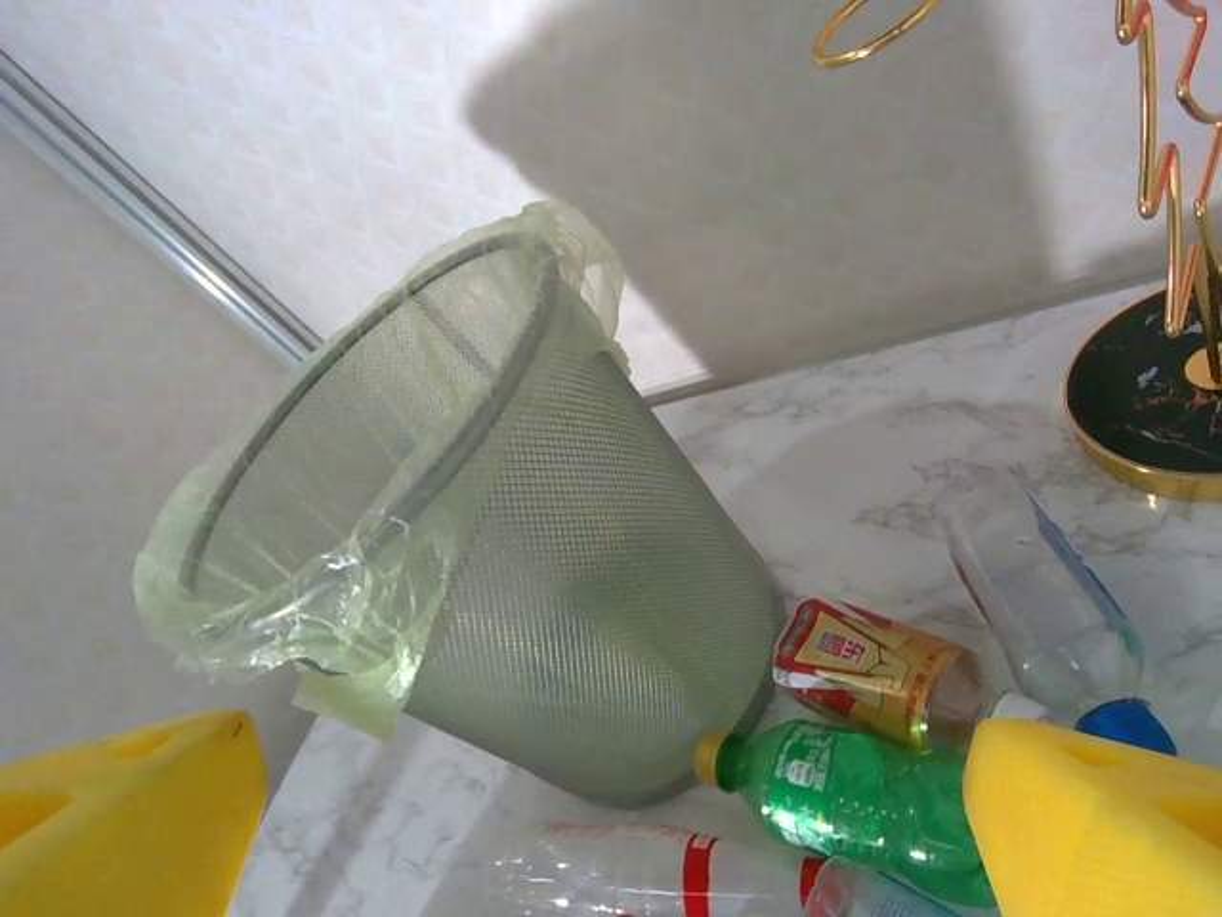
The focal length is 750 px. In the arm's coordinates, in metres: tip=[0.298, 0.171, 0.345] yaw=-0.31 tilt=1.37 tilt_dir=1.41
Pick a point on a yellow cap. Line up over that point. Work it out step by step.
Yellow cap: at (711, 746)
Where the gripper would land: below the picture
Error right in the picture ≈ -0.130 m
Error up in the picture ≈ 0.178 m
Picture right, in the arm's axes = (cos(yaw), sin(yaw)) = (cos(-0.31), sin(-0.31)) = (0.952, -0.305)
Picture up, in the arm's axes = (-sin(yaw), cos(yaw)) = (0.305, 0.952)
Move = error right × picture right + error up × picture up = -0.130 × (0.952, -0.305) + 0.178 × (0.305, 0.952) = (-0.069, 0.209) m
New position = tip + move = (0.298, 0.171) + (-0.069, 0.209) = (0.229, 0.380) m
Length of the move = √((-0.069)² + 0.209²) = 0.220 m
Lined up to begin with (within 0.02 m)? 0.220 ≥ 0.02, so no
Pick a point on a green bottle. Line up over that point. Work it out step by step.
Green bottle: at (860, 797)
Where the gripper would land: below the picture
Error right in the picture ≈ -0.052 m
Error up in the picture ≈ 0.122 m
Picture right, in the arm's axes = (cos(yaw), sin(yaw)) = (cos(-0.31), sin(-0.31)) = (0.952, -0.305)
Picture up, in the arm's axes = (-sin(yaw), cos(yaw)) = (0.305, 0.952)
Move = error right × picture right + error up × picture up = -0.052 × (0.952, -0.305) + 0.122 × (0.305, 0.952) = (-0.012, 0.132) m
New position = tip + move = (0.298, 0.171) + (-0.012, 0.132) = (0.286, 0.303) m
Length of the move = √((-0.012)² + 0.132²) = 0.133 m
Lined up to begin with (within 0.02 m)? 0.133 ≥ 0.02, so no
